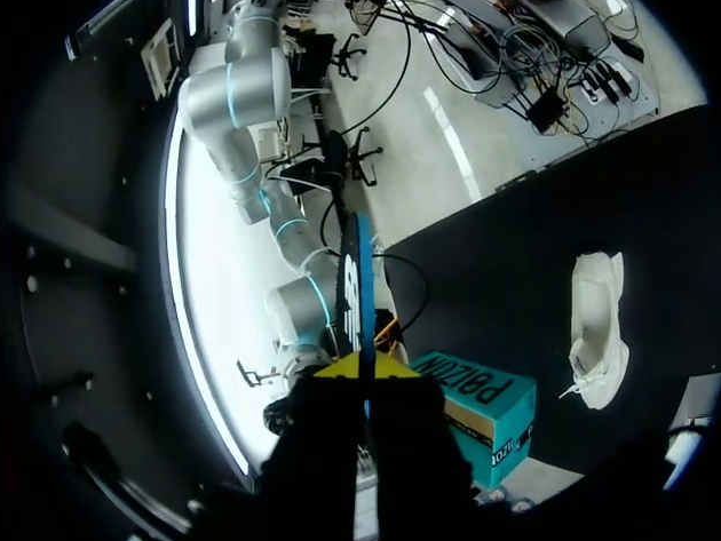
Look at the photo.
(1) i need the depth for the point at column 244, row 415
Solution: Around 8.8 ft.
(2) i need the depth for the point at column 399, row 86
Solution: Around 5.3 ft.
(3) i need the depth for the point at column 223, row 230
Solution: Around 9.4 ft.
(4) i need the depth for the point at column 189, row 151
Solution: Around 9.0 ft.
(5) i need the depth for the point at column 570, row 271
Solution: Around 1.0 ft.
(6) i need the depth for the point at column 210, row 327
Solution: Around 8.8 ft.
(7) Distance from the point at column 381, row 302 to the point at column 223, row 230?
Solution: Around 7.7 ft.
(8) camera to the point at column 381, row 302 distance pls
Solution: Around 10.3 ft.
